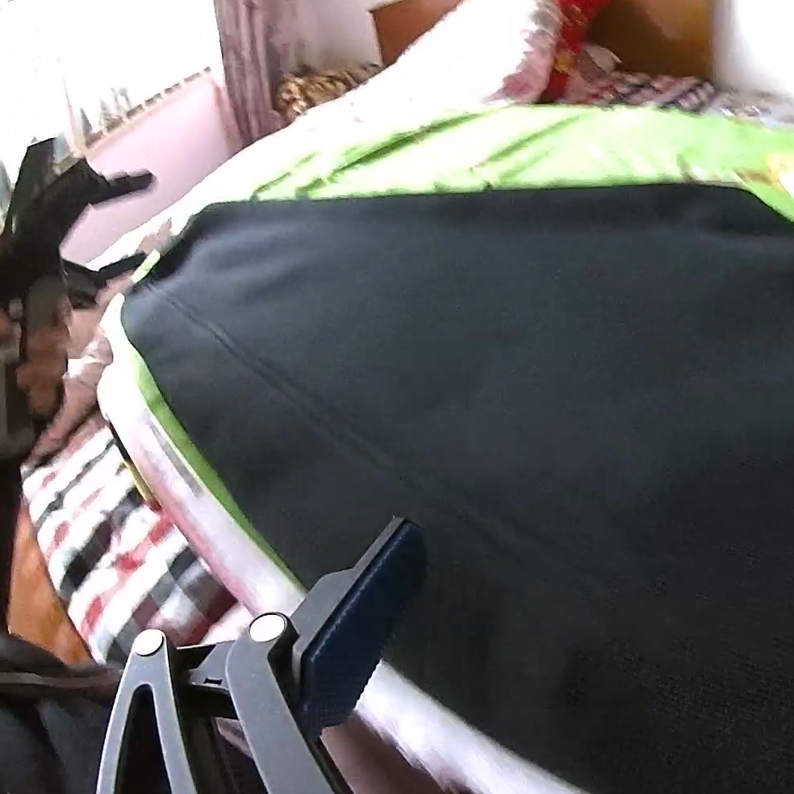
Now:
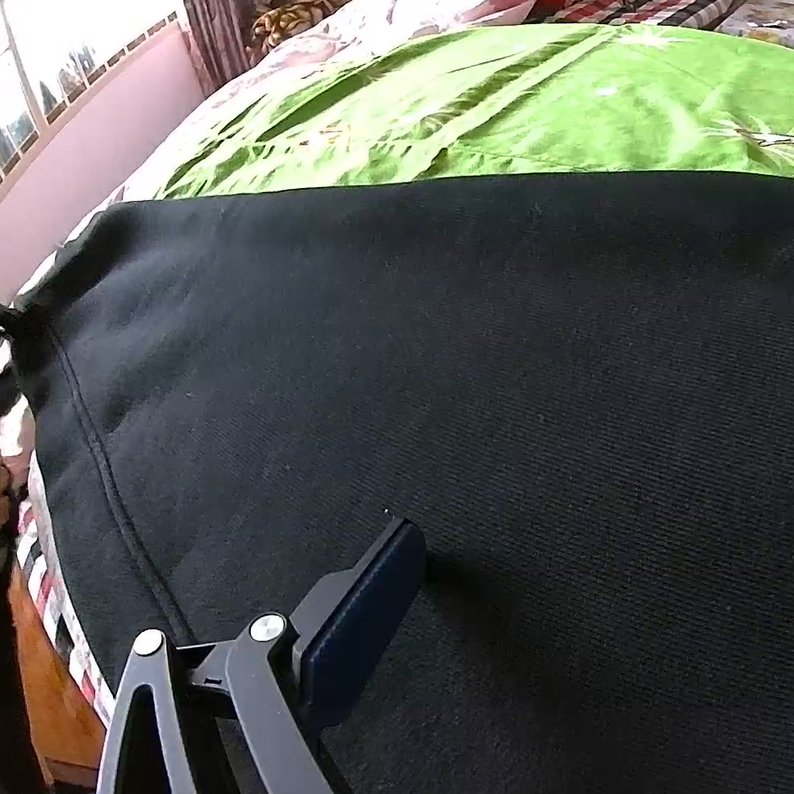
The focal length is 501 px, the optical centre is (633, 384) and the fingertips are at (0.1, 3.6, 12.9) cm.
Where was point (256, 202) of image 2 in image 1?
[344, 205]
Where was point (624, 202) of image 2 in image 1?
[608, 201]
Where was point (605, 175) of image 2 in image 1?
[597, 188]
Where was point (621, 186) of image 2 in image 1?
[607, 193]
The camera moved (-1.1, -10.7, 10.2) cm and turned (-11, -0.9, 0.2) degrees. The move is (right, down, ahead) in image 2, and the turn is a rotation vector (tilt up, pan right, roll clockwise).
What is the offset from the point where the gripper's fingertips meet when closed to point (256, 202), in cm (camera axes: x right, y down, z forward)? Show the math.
Match in image 1: (344, 205)
Lens distortion: noticeable, but triangulation still works here
With the camera's turn undone = (344, 205) rotated by (11, 0.9, -0.2) degrees = (327, 91)
Parallax in y = 91 - 202 = -111 px
Pixels from centre = 91 - 384 = -293 px
Depth = (focal length × move down - pixels from centre × move ahead) / parallax = (501 × (-10.7) - (-293) × 10.2) / (-111) = (-5360.7 - (-2988.6)) / (-111) = -2372.1 / (-111) = 21.4 cm
Right of the camera ≈ -21.9 cm
Down from the camera ≈ -10.5 cm
Offset = (right, down, depth) - fingertips = (-21.9, -10.5, 21.4) - (0.1, 3.6, 12.9) = (-22.0, -14.1, 8.5) cm
Would the fingertips close on that exact spot? no
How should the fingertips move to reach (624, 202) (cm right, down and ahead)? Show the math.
Match in image 1: (608, 201)
Lens distortion: too large to triangulate
Estimated depth ≈ 16.5 cm
Right of the camera ≈ -0.3 cm
Down from the camera ≈ -6.3 cm
Offset = (right, down, depth) - fingertips = (-0.3, -6.3, 16.5) - (0.1, 3.6, 12.9) = (-0.4, -9.9, 3.6) cm
Would the fingertips close on that exact spot? no
